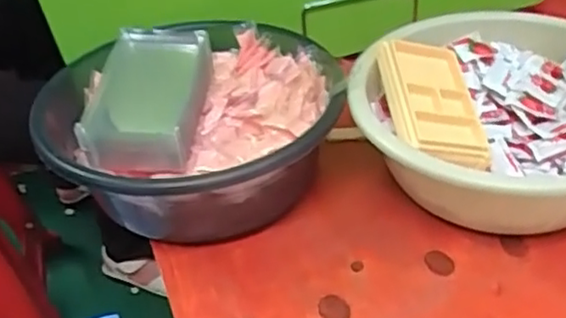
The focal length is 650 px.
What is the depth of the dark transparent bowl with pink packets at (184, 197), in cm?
59.9
